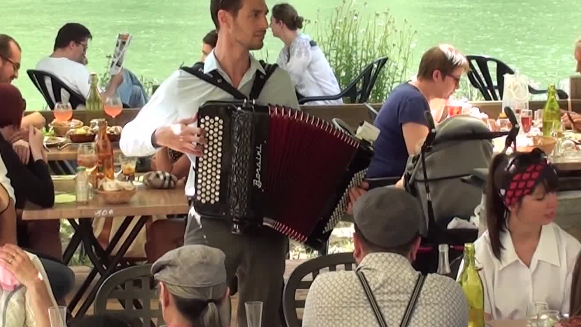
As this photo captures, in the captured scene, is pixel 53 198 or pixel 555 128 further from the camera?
pixel 555 128

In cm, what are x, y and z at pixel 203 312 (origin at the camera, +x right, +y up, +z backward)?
(-24, -42, -603)

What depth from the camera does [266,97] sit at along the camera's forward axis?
8.37m

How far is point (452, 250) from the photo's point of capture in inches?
417

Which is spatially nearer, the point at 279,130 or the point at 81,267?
the point at 279,130

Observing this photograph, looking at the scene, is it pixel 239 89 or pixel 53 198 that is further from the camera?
pixel 53 198

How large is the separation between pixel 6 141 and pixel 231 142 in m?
2.08

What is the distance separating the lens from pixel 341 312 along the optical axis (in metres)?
6.00

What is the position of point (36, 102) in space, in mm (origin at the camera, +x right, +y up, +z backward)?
(-3281, 782, -27775)

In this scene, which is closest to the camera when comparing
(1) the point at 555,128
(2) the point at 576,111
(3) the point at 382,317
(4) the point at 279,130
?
(3) the point at 382,317

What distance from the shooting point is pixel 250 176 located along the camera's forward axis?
801cm

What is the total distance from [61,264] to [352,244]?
209 inches

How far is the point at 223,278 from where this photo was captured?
6177 millimetres

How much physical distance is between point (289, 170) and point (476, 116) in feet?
17.3

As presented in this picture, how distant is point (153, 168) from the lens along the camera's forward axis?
11612mm

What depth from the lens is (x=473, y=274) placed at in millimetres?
6965

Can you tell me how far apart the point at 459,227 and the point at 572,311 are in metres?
4.52

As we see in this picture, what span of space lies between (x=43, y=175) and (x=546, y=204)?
304cm

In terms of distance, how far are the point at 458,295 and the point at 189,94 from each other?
2588mm

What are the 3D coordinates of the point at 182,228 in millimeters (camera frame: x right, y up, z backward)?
(-577, -346, -11542)

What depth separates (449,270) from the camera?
742 centimetres

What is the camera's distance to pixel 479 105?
15.5 metres

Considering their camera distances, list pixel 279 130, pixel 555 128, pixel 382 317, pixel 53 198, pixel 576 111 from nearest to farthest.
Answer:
1. pixel 382 317
2. pixel 279 130
3. pixel 53 198
4. pixel 555 128
5. pixel 576 111
